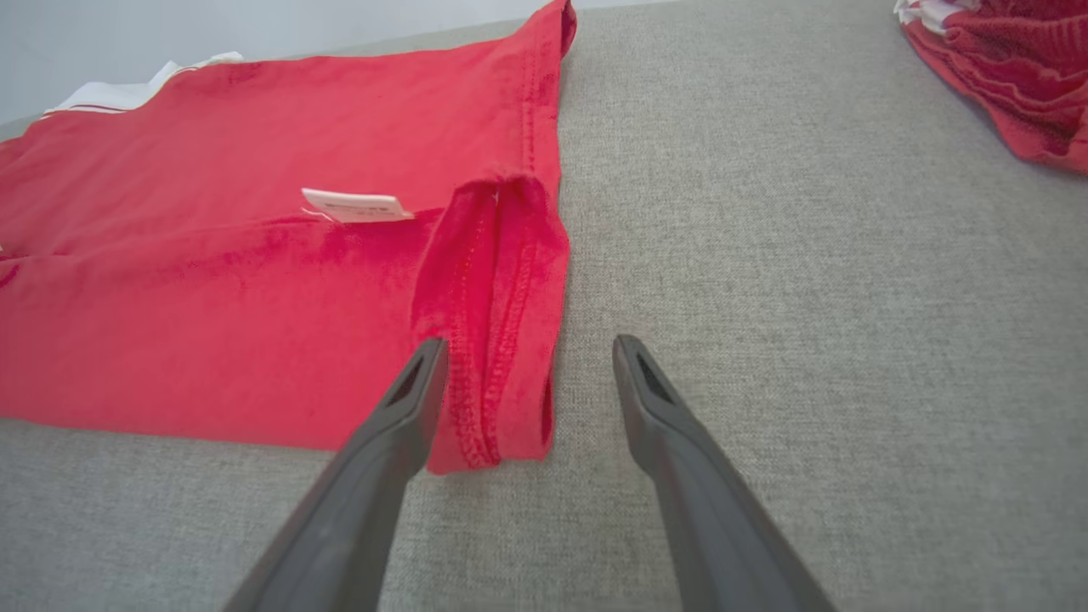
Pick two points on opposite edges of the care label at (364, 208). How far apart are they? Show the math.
Actual span: about 3.4 cm
Endpoints: (311, 204), (410, 213)
Span in pixels = sqrt((410 - 311)^2 + (213 - 204)^2) = 99 px
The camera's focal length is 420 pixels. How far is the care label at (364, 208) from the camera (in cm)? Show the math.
Depth = focal length * actual span / span in pixels = 420 * 3.4 / 99 = 14.4 cm
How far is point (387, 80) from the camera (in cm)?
24.6
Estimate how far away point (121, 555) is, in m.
0.117
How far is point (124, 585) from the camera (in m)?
0.113
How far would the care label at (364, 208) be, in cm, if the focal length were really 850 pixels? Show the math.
Depth = focal length * actual span / span in pixels = 850 * 3.4 / 99 = 29.2 cm
